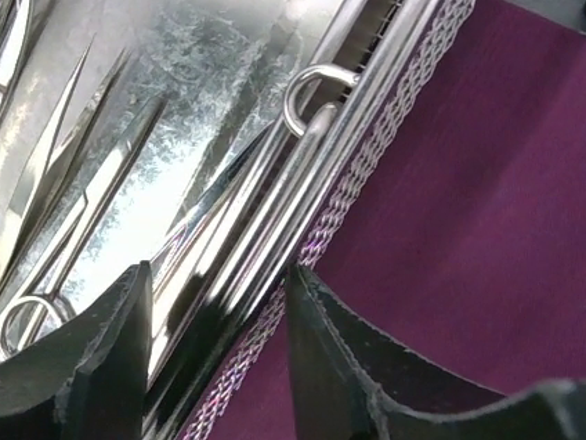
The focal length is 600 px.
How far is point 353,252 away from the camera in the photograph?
190mm

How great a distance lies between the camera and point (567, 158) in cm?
17.6

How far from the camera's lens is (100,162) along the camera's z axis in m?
0.210

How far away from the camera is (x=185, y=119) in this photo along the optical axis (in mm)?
202

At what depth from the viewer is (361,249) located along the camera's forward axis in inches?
7.47

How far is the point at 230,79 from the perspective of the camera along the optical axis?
198 millimetres

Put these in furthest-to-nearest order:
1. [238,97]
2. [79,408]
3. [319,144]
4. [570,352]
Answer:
[238,97] > [570,352] > [319,144] > [79,408]

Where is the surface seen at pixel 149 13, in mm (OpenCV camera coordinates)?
(-51, -74, 207)

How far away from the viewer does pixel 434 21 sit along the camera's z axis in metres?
0.126

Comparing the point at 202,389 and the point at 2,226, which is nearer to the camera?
the point at 202,389

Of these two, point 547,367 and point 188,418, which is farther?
point 547,367

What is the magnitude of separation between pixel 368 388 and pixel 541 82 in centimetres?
13.4

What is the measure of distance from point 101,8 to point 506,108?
0.143m

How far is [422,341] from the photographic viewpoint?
0.603 feet

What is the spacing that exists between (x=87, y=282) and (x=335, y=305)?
0.124 meters

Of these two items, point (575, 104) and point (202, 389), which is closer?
point (202, 389)

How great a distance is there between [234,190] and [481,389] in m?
0.124

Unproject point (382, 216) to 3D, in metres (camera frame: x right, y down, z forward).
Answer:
(0.027, -0.001, 0.189)

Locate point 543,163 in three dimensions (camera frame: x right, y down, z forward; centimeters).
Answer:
(7.0, -1.6, 17.7)

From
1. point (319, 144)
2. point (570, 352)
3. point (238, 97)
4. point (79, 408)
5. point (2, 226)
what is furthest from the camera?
point (2, 226)

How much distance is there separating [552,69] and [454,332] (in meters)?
0.080

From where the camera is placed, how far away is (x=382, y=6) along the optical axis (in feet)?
0.439
